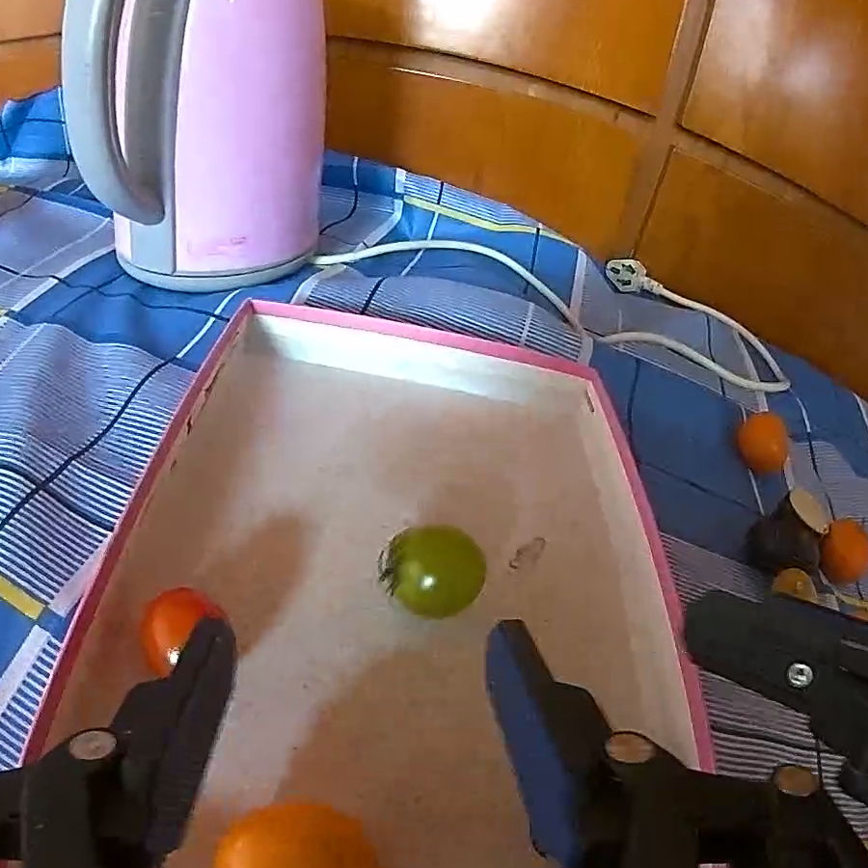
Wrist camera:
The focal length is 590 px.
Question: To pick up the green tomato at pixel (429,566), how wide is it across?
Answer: About 1.3 inches

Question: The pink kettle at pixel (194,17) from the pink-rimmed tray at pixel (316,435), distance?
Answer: About 9.1 inches

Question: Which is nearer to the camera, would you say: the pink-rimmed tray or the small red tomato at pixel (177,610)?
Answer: The small red tomato

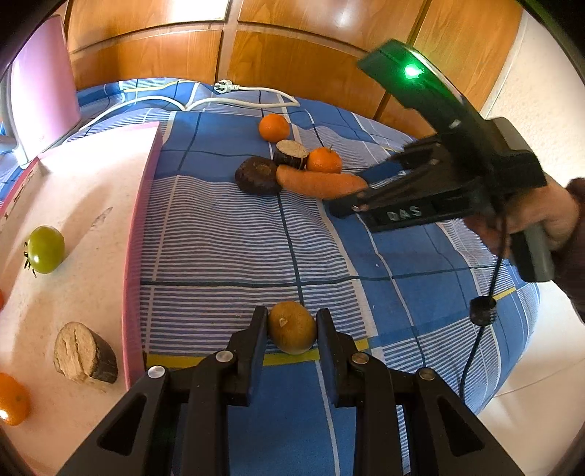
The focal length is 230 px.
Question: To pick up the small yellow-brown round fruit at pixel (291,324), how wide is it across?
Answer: About 0.9 inches

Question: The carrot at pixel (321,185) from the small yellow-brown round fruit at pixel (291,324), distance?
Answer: About 4.8 inches

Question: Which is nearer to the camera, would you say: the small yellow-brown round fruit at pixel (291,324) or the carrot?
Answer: The small yellow-brown round fruit

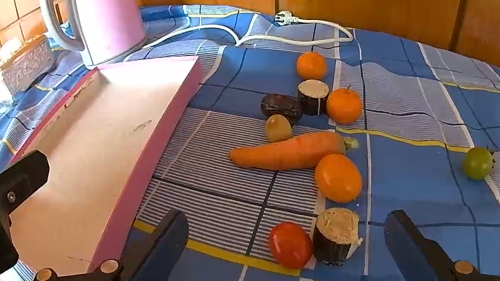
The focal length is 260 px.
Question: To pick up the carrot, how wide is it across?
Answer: About 1.0 inches

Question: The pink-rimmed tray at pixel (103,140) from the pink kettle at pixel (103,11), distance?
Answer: About 10.1 inches

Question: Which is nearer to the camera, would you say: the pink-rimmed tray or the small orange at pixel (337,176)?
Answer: The small orange

